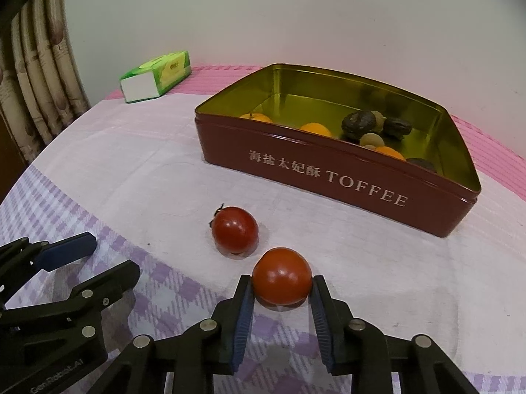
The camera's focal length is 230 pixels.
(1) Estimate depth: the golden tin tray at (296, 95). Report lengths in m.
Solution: 0.28 m
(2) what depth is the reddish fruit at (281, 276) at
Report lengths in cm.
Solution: 10 cm
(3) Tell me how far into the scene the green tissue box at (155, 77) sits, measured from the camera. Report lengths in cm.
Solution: 29 cm
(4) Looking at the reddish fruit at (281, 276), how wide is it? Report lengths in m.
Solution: 0.03 m
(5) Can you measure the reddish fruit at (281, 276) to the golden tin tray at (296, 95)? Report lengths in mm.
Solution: 269 mm
